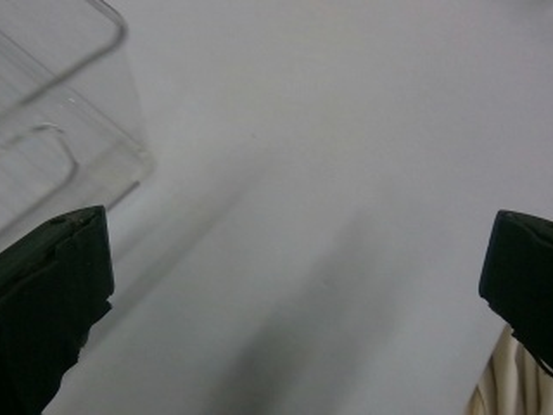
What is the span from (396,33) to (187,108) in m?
0.146

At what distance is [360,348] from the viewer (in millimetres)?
161

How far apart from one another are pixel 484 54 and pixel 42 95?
26.6 centimetres

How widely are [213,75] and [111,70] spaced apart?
55mm

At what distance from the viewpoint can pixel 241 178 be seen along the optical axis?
0.184 metres

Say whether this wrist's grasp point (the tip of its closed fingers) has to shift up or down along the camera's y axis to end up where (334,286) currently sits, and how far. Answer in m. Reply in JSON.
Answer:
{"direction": "down", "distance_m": 0.028}

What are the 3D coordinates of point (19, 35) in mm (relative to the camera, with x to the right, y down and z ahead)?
(-142, -95, 200)

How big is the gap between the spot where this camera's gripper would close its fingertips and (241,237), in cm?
6.3

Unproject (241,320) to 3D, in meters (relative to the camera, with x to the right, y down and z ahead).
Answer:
(-0.015, 0.048, 0.158)

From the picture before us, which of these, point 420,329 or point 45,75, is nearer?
point 420,329

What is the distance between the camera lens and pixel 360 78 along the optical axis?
0.223 meters

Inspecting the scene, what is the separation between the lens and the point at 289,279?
168 millimetres

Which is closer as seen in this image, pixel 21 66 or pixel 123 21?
pixel 21 66

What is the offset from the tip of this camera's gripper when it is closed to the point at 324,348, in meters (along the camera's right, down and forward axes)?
(0.015, 0.052, 0.045)

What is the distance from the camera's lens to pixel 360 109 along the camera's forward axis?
0.214 meters

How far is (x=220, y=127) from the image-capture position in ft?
0.640

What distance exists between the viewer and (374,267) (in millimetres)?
177

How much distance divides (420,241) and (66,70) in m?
0.204

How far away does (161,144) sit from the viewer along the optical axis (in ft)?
0.609

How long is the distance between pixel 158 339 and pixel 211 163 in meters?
0.085

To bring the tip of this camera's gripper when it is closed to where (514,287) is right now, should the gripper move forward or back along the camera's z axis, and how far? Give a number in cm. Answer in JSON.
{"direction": "back", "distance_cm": 3.2}

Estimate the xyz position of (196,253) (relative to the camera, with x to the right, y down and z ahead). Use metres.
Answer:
(-0.036, 0.020, 0.166)

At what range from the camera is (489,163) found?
212mm

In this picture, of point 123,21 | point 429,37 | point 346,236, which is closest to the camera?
point 346,236

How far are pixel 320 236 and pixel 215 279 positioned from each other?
0.053m

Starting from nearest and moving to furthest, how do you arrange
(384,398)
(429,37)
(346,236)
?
(384,398) → (346,236) → (429,37)
